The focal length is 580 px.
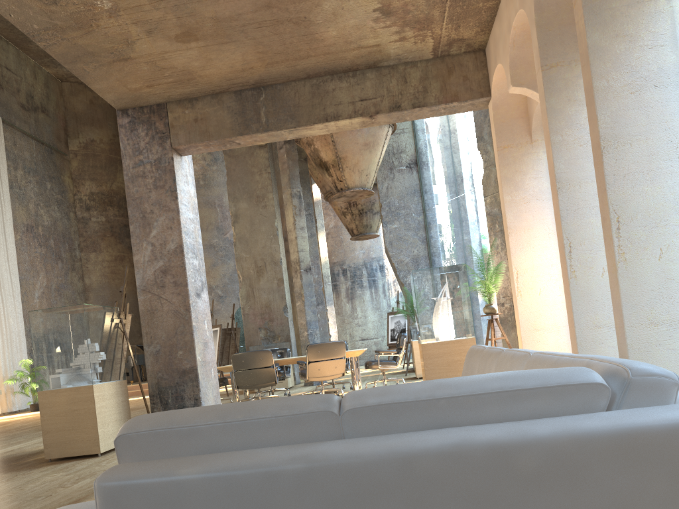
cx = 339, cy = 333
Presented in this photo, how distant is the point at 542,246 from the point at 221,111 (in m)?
3.92

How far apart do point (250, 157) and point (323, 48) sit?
8.13m

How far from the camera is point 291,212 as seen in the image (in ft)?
41.9

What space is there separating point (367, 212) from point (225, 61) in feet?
31.8

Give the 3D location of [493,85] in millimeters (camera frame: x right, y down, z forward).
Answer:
(1666, -2676, 6298)

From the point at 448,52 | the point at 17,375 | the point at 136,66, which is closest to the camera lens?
the point at 136,66

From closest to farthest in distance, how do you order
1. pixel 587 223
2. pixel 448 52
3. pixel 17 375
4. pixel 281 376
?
pixel 587 223 < pixel 448 52 < pixel 281 376 < pixel 17 375

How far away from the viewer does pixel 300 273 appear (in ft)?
41.7

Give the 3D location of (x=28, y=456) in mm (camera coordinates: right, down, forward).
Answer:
(-3460, 1379, 6491)

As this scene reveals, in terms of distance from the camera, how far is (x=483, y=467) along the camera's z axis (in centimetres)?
112

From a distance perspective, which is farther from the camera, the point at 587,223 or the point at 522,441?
the point at 587,223

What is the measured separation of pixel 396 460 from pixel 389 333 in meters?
14.9

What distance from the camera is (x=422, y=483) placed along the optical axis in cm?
113

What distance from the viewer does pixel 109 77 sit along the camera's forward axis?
237 inches

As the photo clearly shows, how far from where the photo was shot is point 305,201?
14.6 m

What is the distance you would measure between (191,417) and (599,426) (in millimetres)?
861

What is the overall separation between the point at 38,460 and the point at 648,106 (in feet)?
20.5

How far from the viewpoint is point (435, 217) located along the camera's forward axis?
83.3 feet

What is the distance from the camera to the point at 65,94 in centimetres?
2130

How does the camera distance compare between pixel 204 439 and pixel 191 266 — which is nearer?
pixel 204 439

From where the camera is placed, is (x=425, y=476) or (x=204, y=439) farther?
(x=204, y=439)

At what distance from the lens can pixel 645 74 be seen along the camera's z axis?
351 centimetres

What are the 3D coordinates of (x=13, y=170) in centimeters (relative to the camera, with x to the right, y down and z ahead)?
(-995, -497, 1779)
